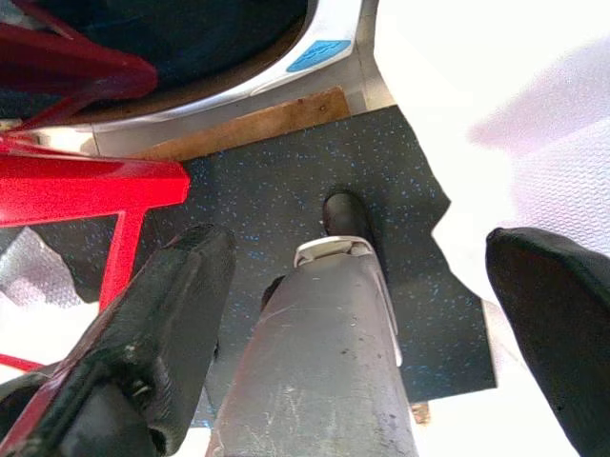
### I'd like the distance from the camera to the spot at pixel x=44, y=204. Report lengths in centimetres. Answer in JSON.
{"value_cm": 41.7}

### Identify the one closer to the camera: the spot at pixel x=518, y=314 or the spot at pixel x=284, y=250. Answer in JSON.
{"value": "spot at pixel x=518, y=314"}

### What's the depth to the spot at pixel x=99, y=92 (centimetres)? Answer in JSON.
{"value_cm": 53.9}

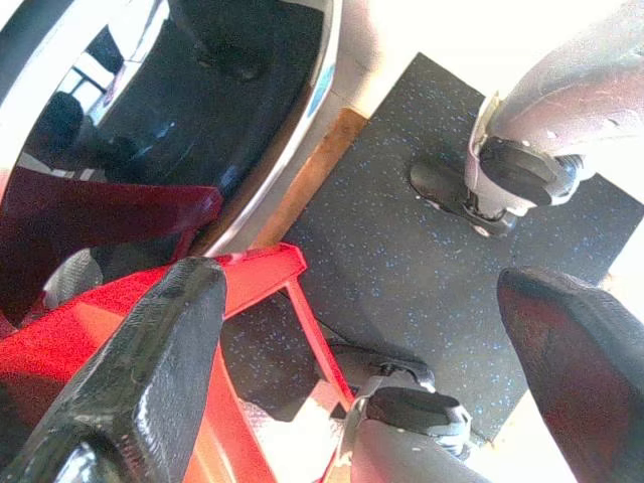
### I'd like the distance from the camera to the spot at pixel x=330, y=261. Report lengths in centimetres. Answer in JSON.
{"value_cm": 71.5}

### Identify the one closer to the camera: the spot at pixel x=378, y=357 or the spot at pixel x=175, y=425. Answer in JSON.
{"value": "spot at pixel x=175, y=425"}

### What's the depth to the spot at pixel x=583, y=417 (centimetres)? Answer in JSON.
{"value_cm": 7.1}

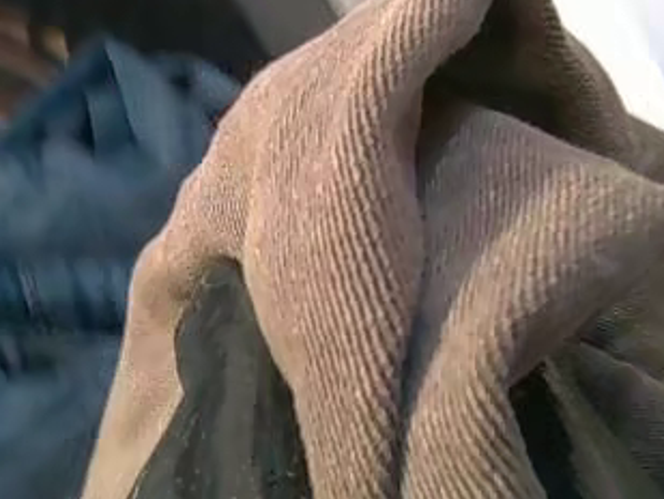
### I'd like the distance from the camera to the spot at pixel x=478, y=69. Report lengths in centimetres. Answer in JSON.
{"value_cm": 9.1}

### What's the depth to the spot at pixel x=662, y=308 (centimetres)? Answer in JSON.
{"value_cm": 11.2}

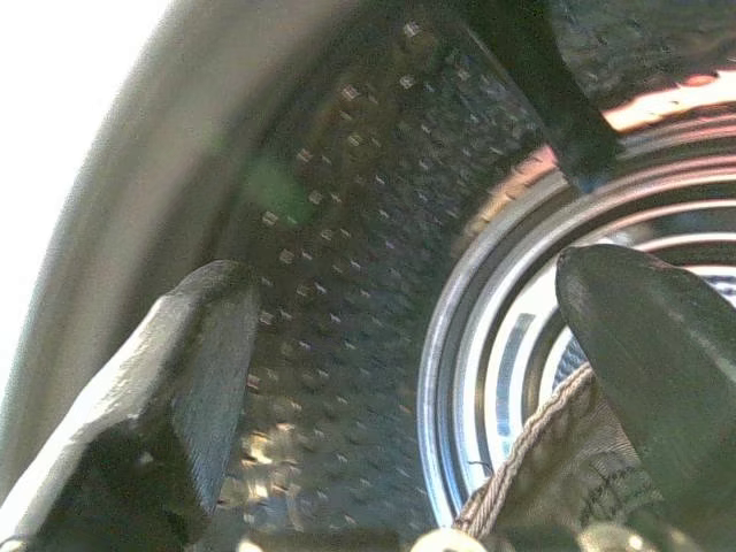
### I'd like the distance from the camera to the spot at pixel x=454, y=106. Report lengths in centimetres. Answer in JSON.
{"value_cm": 43.8}

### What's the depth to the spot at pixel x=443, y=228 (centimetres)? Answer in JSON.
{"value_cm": 53.9}

